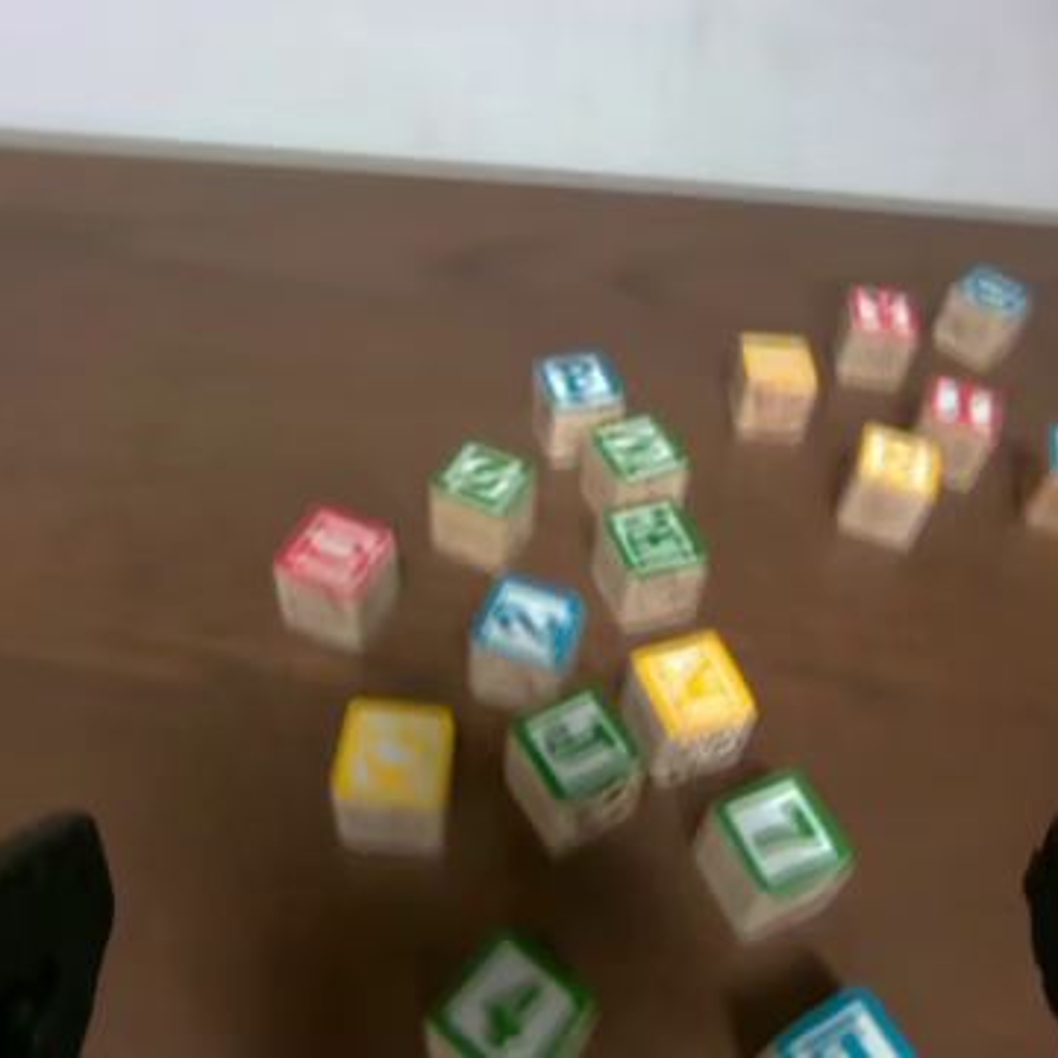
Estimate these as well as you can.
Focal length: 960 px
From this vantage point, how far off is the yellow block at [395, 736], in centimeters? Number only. 27
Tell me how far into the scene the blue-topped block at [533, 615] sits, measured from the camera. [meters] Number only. 0.31
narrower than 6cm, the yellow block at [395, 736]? yes
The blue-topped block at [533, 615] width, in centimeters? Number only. 3
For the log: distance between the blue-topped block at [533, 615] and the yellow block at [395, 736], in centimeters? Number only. 6
